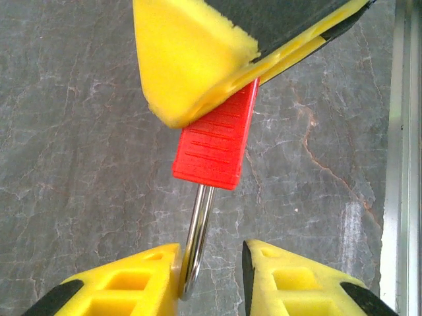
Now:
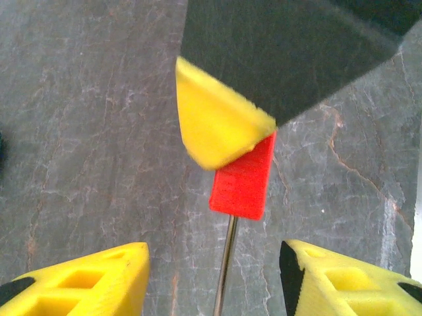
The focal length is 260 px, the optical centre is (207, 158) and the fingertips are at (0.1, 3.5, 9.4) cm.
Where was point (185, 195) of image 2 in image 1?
[152, 193]
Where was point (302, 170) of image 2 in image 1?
[276, 168]
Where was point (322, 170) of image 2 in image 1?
[295, 169]
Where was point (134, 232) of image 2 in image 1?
[93, 233]
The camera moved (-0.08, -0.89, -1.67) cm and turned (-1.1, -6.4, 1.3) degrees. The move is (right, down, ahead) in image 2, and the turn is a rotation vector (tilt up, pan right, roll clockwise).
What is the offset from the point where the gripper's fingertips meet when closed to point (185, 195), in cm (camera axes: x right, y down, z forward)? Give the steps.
Match in image 1: (152, 193)
Lens distortion: small
With the camera's turn undone = (152, 193) rotated by (1.1, 6.4, -1.3) degrees = (183, 188)
Shift in y = 188 − 195 = -7 px, too small to triangulate
Estimated depth ≈ 27.4 cm
Right of the camera = (x − centre x) × depth / focal length = (185 − 207) × 27.4 / 260 = -2.3 cm
Down from the camera = (y − centre y) × depth / focal length = (195 − 158) × 27.4 / 260 = 3.9 cm
From the fingertips = (right, down, depth) − fingertips = (-2.3, 3.9, 27.4) − (0.1, 3.5, 9.4) = (-2.4, 0.4, 18.0) cm
Would closing now pinch that exact spot? no
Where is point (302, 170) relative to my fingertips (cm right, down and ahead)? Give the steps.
Match in image 1: (276, 168)
Lens distortion: small
With the camera's turn undone = (276, 168) rotated by (1.1, 6.4, -1.3) degrees = (308, 161)
Shift in y = 161 − 170 = -9 px, too small to triangulate
Estimated depth ≈ 26.3 cm
Right of the camera = (x − centre x) × depth / focal length = (302 − 207) × 26.3 / 260 = 9.6 cm
Down from the camera = (y − centre y) × depth / focal length = (170 − 158) × 26.3 / 260 = 1.2 cm
From the fingertips = (right, down, depth) − fingertips = (9.6, 1.2, 26.3) − (0.1, 3.5, 9.4) = (9.5, -2.3, 16.9) cm
Would closing now pinch that exact spot? no
